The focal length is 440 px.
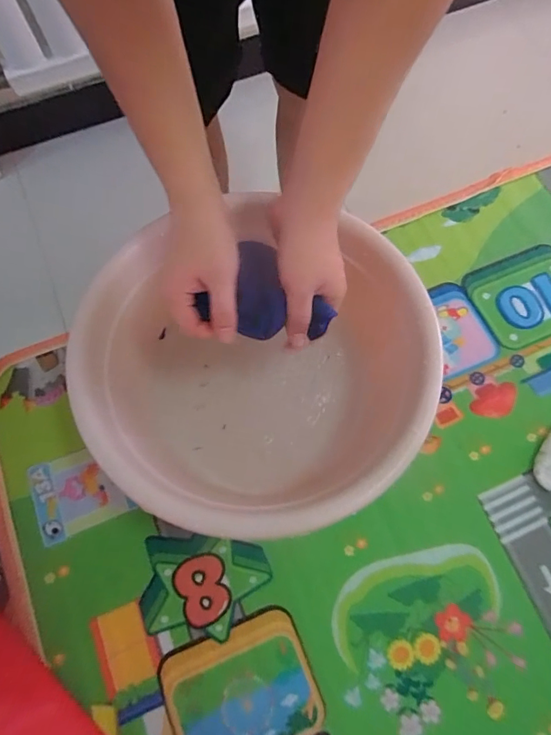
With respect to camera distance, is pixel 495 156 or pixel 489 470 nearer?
pixel 489 470

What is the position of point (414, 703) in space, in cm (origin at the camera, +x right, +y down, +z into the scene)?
(14.2, 34.5, 44.7)

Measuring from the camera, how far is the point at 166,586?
1.560 ft

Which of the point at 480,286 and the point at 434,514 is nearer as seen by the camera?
the point at 434,514

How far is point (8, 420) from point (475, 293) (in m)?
0.622

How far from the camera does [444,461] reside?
1.708 ft

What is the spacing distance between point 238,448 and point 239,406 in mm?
54

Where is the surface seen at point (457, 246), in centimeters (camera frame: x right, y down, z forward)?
(25.9, -17.3, 62.0)

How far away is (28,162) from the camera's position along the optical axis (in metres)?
1.191

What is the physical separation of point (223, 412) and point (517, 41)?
2043 millimetres

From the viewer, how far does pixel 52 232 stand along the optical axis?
1.184 meters

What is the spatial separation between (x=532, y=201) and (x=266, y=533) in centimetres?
60.1

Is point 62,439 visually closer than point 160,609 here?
No

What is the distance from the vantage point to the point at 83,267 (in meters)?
1.224

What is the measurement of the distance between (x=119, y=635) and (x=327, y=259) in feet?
1.449

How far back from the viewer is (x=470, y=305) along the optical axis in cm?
58.6

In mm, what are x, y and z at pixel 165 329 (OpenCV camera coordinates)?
(-140, -48, 552)

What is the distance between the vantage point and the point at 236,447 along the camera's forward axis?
518 mm

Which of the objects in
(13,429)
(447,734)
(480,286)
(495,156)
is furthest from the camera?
(495,156)

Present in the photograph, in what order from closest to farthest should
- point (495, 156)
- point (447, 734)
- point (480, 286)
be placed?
point (447, 734)
point (480, 286)
point (495, 156)

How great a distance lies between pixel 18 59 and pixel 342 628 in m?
1.241

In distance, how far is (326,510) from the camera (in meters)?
0.376

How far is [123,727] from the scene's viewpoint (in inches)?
17.02
